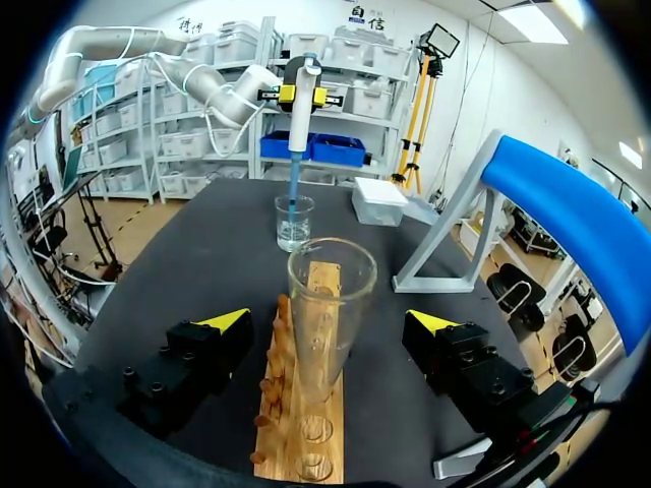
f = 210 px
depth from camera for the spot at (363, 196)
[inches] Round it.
18 inches.
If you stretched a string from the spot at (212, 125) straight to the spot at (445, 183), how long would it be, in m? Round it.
2.76 meters.
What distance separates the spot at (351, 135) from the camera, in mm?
2034 millimeters.
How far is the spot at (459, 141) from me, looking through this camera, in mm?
1992 millimeters.
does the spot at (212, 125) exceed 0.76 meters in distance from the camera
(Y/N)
Y.
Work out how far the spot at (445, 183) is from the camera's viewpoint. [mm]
2302 millimeters.
